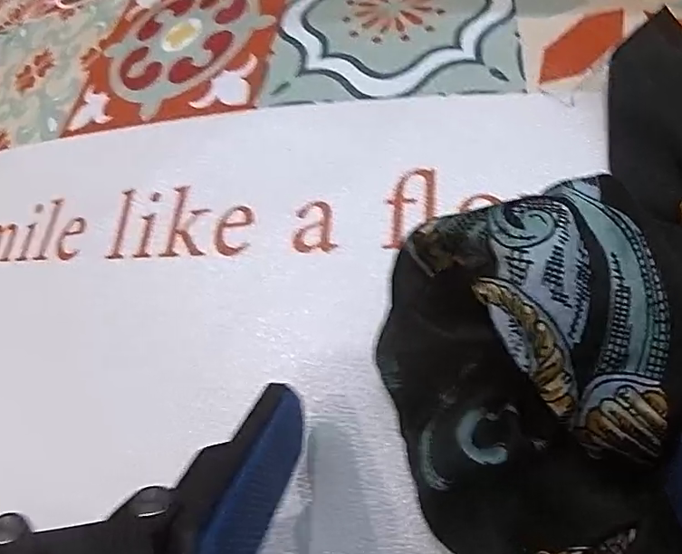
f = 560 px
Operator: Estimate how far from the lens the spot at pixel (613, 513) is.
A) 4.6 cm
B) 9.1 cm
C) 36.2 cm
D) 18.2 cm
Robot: B
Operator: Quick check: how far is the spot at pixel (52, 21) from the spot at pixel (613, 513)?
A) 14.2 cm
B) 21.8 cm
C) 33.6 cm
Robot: C
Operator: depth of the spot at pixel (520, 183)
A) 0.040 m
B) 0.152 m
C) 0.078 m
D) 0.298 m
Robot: B
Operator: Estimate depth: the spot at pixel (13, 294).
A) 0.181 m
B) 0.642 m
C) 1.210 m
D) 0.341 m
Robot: A
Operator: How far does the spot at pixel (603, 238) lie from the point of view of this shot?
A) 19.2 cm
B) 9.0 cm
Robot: B
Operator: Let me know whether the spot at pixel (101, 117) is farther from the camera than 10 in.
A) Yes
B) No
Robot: B
